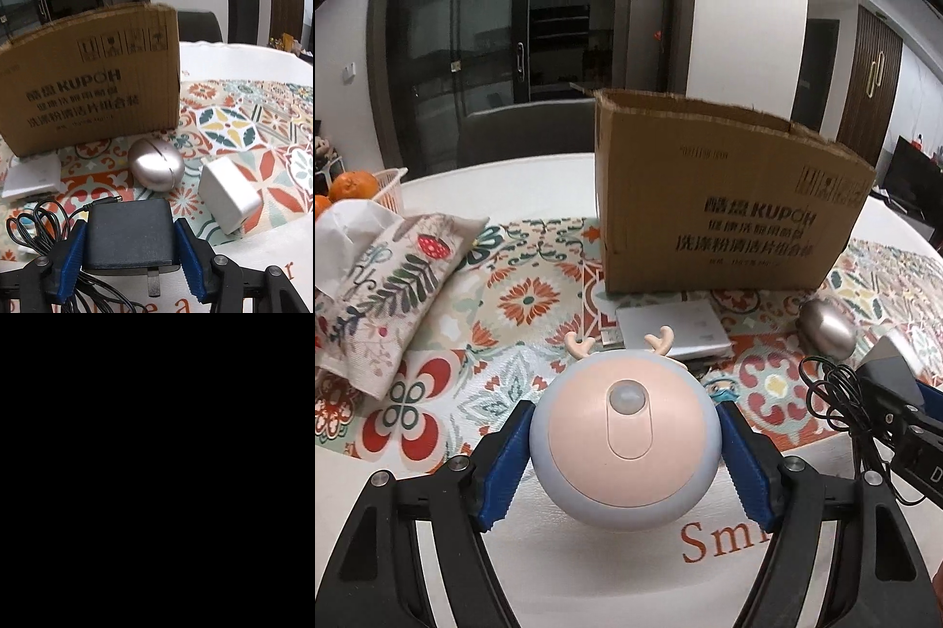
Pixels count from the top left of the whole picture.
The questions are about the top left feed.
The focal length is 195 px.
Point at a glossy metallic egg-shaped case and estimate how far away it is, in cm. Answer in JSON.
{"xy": [157, 166], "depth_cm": 17.2}
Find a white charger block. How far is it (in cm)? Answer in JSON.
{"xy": [230, 194], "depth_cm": 12.5}
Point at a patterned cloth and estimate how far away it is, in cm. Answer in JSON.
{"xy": [294, 158], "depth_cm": 18.3}
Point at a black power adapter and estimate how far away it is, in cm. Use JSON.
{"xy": [131, 235], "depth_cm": 9.9}
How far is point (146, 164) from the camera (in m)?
0.175
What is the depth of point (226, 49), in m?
0.451
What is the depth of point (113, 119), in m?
0.216
